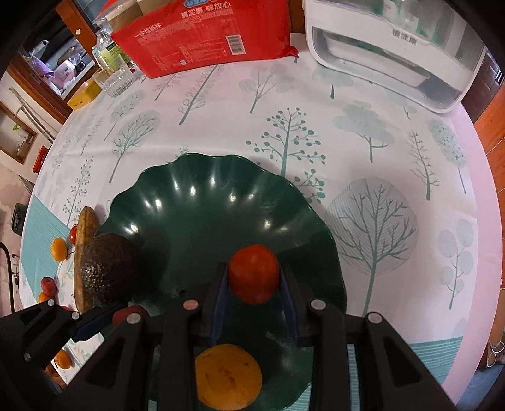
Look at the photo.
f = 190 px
**If each object's y is its pixel distance from the top edge of the image, which is nearer zero, the small yellow fruit at pixel (228, 374) or the avocado?
(A) the small yellow fruit
(B) the avocado**
B

**To keep the avocado in the shot while discarding one half, right or left, which half goes?
(A) right
(B) left**
A

**Someone named the side of the red tomato at pixel (253, 267) that the avocado is on and got it right. Which side did they name, left or right?
(A) right
(B) left**
B

